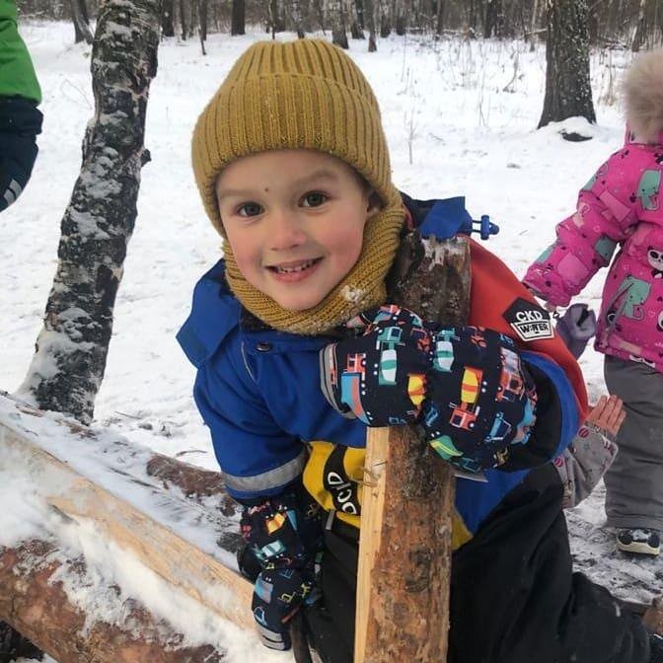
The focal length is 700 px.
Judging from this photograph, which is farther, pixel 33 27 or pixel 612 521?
pixel 33 27

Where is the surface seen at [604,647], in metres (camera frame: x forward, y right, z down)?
(1.35, 0.53, 0.61)

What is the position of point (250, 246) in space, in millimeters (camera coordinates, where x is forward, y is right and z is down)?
(1248, -145, -152)

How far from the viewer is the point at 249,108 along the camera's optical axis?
1.23m

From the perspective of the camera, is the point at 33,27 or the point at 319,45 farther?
the point at 33,27

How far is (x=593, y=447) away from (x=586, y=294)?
2.75m

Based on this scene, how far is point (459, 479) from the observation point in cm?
137

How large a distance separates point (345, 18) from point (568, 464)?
22973mm

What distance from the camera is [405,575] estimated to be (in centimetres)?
111

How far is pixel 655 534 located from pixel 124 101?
267 cm

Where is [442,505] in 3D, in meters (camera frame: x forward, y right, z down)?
(1.11, 0.18, 0.28)

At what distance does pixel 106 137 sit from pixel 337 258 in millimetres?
1978

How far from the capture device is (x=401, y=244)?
3.82ft

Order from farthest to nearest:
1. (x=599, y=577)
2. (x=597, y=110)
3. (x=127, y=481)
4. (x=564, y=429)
1. (x=597, y=110)
2. (x=599, y=577)
3. (x=127, y=481)
4. (x=564, y=429)

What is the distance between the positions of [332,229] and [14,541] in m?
1.28

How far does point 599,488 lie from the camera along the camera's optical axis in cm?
312

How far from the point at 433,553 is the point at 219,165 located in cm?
77

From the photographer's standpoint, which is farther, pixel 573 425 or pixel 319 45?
pixel 319 45

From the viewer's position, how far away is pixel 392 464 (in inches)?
42.1

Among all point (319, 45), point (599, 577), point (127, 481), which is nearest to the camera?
point (319, 45)

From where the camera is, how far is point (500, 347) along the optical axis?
1.05 meters

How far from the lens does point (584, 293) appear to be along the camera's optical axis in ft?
15.1

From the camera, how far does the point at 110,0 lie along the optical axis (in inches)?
112
